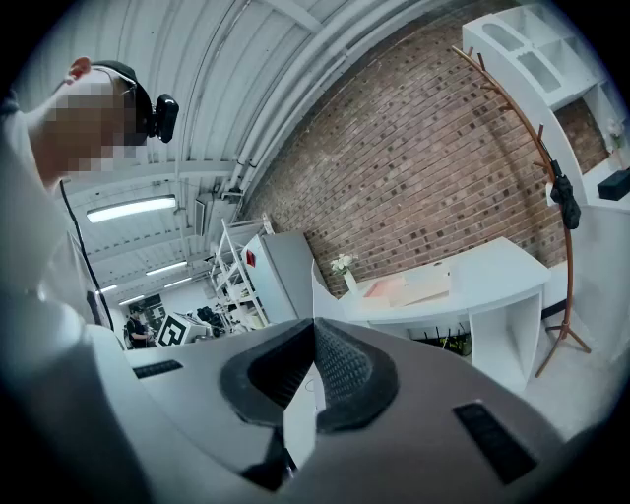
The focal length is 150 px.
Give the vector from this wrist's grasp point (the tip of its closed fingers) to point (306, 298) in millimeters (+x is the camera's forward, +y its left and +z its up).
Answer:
(1273, 78, -432)

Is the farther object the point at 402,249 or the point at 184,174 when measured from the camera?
the point at 184,174

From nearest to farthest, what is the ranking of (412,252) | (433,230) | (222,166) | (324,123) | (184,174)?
(433,230), (412,252), (324,123), (184,174), (222,166)

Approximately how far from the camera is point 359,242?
4.306 feet

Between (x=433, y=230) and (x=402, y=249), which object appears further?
(x=402, y=249)

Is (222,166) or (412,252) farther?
(222,166)

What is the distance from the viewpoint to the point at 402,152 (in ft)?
2.899

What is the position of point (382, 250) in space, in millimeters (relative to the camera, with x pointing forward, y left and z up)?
(1186, -562, -19)

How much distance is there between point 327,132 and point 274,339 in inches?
64.76

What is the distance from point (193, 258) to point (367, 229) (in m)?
5.315

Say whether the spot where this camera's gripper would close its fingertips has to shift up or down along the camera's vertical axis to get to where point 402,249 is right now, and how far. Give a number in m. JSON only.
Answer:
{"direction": "up", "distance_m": 0.043}

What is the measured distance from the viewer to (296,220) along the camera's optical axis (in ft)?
5.880

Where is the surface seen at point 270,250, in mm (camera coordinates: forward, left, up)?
(1302, 406, -21)

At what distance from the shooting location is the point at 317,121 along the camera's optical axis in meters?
1.251

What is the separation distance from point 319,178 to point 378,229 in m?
0.775

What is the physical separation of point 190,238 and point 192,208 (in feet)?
4.745

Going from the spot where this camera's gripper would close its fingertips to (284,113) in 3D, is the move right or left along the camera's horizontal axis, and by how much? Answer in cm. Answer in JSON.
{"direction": "left", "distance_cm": 30.0}

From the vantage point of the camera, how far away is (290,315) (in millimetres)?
1224

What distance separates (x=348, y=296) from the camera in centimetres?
113.6

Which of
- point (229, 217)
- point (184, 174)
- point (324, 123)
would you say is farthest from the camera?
point (229, 217)

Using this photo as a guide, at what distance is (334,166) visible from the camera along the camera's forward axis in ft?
4.198

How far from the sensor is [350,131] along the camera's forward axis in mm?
1079

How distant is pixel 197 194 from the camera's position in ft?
7.168

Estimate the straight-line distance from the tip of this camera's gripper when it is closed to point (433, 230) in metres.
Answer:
1.163

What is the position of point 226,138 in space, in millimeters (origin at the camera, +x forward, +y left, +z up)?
(1518, 1161, 1443)

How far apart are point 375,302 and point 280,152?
1.974 meters

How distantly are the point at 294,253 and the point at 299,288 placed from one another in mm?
358
